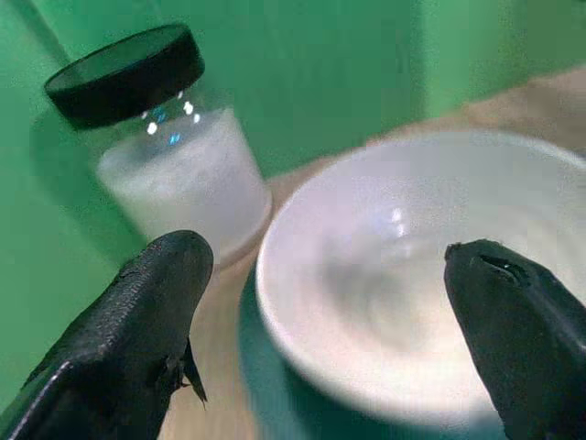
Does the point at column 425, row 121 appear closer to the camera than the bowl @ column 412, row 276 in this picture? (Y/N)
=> N.
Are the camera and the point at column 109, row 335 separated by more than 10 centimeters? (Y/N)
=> N.
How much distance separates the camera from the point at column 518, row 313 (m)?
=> ~0.070 meters.
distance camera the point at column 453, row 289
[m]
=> ~0.097 meters.
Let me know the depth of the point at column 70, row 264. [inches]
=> ~9.7 inches.
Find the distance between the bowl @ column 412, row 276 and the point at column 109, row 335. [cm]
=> ~18.4 centimeters.
